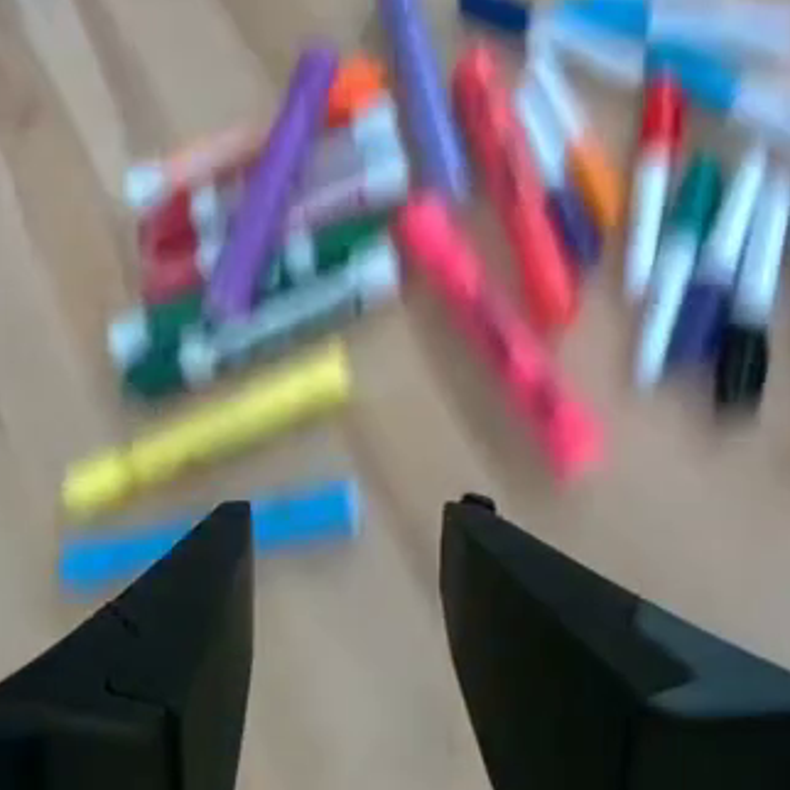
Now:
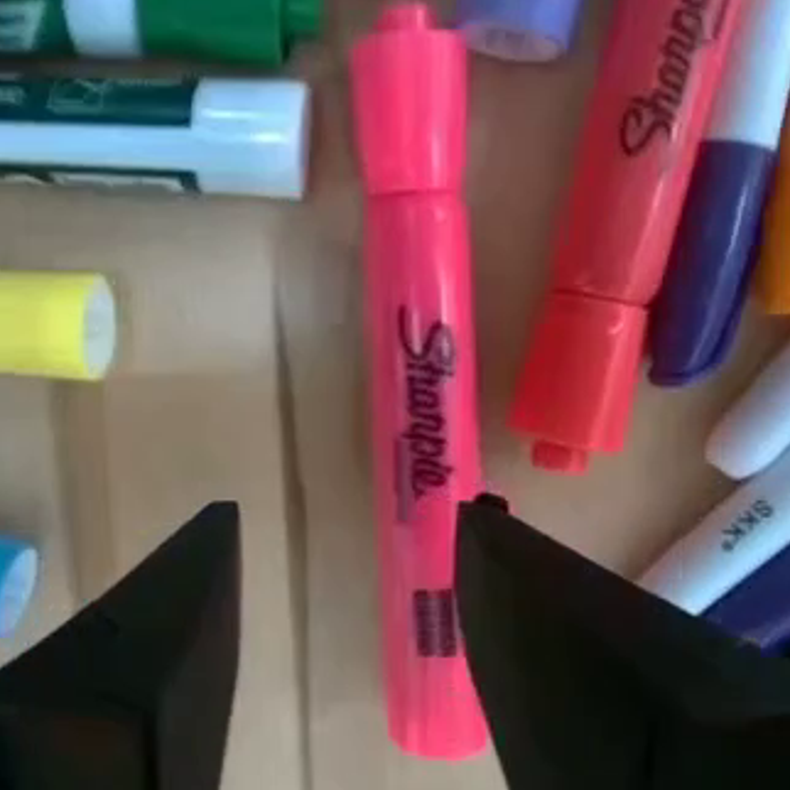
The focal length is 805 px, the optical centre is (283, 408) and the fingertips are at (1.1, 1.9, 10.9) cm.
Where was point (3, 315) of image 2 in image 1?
[304, 382]
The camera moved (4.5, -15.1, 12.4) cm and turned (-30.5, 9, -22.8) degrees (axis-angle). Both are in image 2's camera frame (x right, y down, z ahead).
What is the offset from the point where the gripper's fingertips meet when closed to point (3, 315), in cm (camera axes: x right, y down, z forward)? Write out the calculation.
Match in image 1: (304, 382)
Lens distortion: small
Without the rotation = (304, 382) rotated by (30.5, -9, 22.8) degrees = (277, -106)
Parallax in y = -106 - 315 = -421 px
Pixels from centre = -106 - 408 = -514 px
Depth = (focal length * move down - pixels from centre * move ahead) / parallax = (805 * (-15.1) - (-514) * 12.4) / (-421) = (-12155.5 - (-6373.6)) / (-421) = -5781.9 / (-421) = 13.7 cm
Right of the camera = (x - centre x) * depth / focal length = (3 - 283) * 13.7 / 805 = -4.8 cm
Down from the camera = (y - centre y) * depth / focal length = (315 - 408) * 13.7 / 805 = -1.6 cm
Offset = (right, down, depth) - fingertips = (-4.8, -1.6, 13.7) - (1.1, 1.9, 10.9) = (-5.9, -3.5, 2.8) cm
Is that point where the fingertips would close? no
